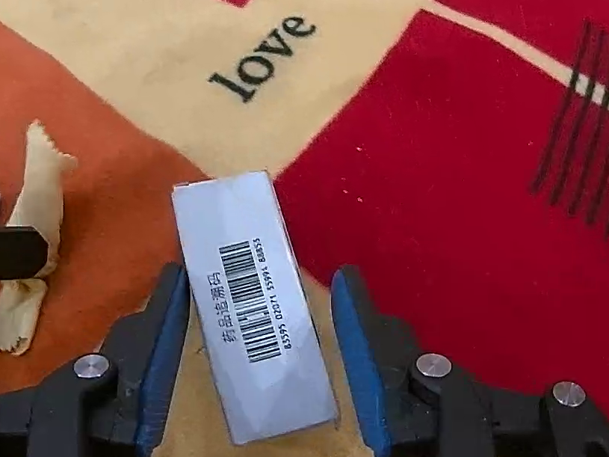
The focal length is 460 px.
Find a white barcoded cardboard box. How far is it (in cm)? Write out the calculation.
Pixel: (257, 304)
Opposite edges: (199, 319), (304, 291)
Span in pixels = √((304 − 199)² + (319 − 291)²) = 109 px
Actual span ≈ 2.5 cm
Distance = focal length × actual span / span in pixels = 460 × 2.5 / 109 = 10.6 cm
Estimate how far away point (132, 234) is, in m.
0.16
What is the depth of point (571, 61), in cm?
16.9
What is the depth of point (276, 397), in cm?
9.0
